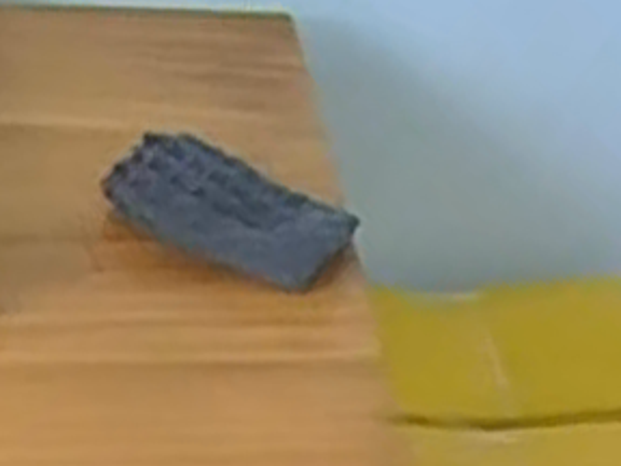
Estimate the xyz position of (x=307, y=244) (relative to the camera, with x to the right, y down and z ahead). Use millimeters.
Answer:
(-2, 5, 657)

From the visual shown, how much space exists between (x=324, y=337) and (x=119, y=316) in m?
0.09

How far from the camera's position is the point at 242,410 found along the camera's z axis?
60.2 cm

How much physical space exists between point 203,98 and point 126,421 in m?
0.23

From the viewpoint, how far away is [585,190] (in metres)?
1.32

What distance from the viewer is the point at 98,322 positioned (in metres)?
0.63

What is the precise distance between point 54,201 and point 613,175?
27.57 inches

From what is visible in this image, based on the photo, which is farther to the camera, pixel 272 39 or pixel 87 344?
pixel 272 39

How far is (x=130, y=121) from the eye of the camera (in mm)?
747

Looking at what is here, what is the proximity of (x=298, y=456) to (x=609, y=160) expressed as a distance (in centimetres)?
74.8

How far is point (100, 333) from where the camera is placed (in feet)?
2.06

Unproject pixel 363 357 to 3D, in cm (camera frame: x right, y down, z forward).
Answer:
(2.1, 5.0, 62.7)

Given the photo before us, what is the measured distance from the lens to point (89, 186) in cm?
69.1

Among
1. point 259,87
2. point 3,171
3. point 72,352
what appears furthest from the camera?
point 259,87

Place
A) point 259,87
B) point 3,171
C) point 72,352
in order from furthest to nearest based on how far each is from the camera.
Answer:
point 259,87 → point 3,171 → point 72,352

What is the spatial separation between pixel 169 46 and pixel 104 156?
122 mm

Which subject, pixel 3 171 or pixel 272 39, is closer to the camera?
pixel 3 171

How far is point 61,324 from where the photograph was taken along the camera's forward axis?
2.056ft

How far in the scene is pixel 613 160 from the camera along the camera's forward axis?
4.165ft

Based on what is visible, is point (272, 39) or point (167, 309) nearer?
point (167, 309)

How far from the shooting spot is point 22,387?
0.60m

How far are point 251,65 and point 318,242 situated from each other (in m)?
0.17

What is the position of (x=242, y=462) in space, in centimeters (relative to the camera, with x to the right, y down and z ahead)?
(-2.6, 8.6, 57.9)
